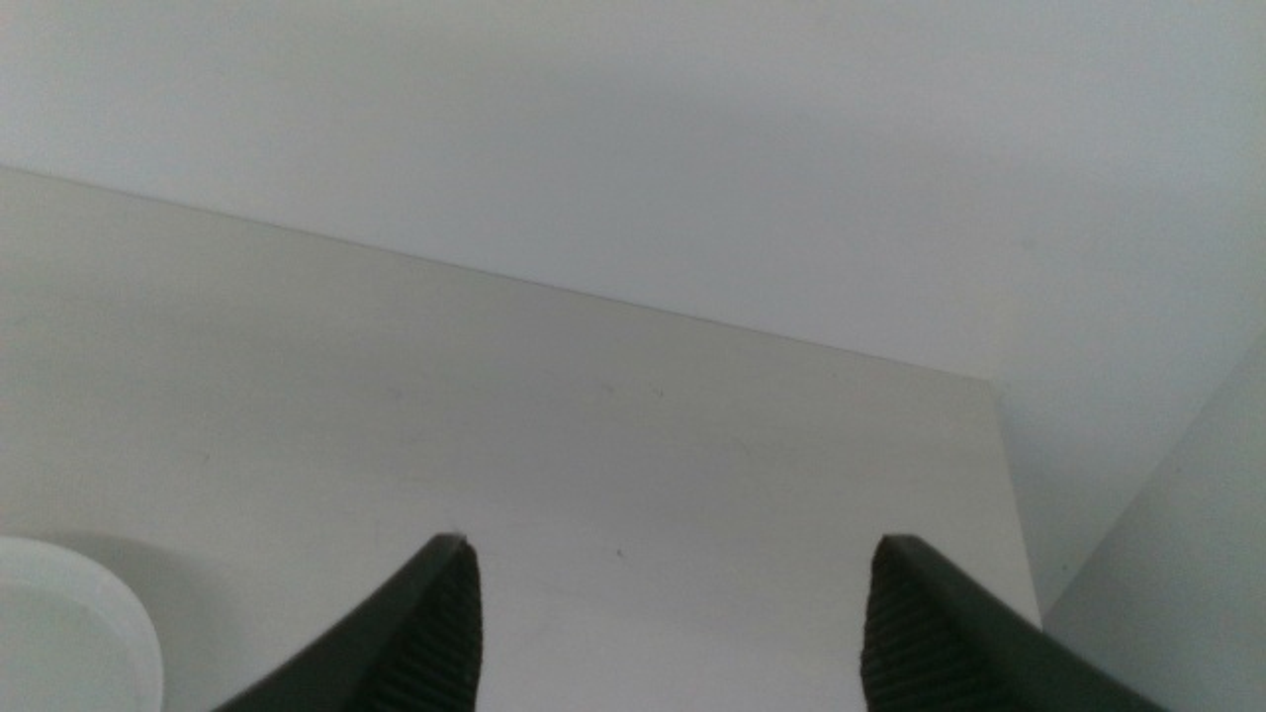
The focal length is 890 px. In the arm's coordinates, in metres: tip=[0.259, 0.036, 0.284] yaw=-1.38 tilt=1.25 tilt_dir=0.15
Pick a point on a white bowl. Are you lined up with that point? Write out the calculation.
White bowl: at (82, 655)
Where the gripper would land if lowered straight down: below the picture
Error right in the picture ≈ -0.215 m
Error up in the picture ≈ 0.148 m
Picture right, in the arm's axes = (cos(yaw), sin(yaw)) = (cos(-1.38), sin(-1.38)) = (0.190, -0.982)
Picture up, in the arm's axes = (-sin(yaw), cos(yaw)) = (0.982, 0.190)
Move = error right × picture right + error up × picture up = -0.215 × (0.190, -0.982) + 0.148 × (0.982, 0.190) = (0.104, 0.239) m
Goal = tip + move = (0.259, 0.036) + (0.104, 0.239) = (0.363, 0.275) m
Length of the move = √(0.104² + 0.239²) = 0.261 m
Lined up (within 0.02 m)? 0.261 ≥ 0.02, so no
